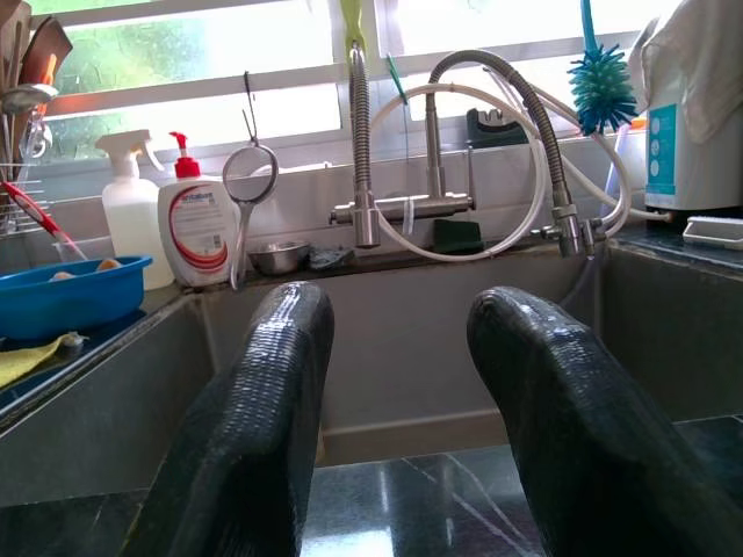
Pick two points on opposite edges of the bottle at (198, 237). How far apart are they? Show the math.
True size ≈ 15.2 cm
Edge pixels: (198, 163), (198, 286)
Apparent size = 286 − 163 = 123 px
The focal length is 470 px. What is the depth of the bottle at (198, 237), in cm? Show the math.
Distance = focal length × true size ÷ apparent size = 470 × 15.2 ÷ 123 = 58.1 cm
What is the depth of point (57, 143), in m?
0.669
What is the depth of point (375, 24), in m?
0.593
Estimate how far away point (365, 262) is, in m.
0.600
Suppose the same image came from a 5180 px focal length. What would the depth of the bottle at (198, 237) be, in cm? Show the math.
Distance = focal length × true size ÷ apparent size = 5180 × 15.2 ÷ 123 = 640.1 cm
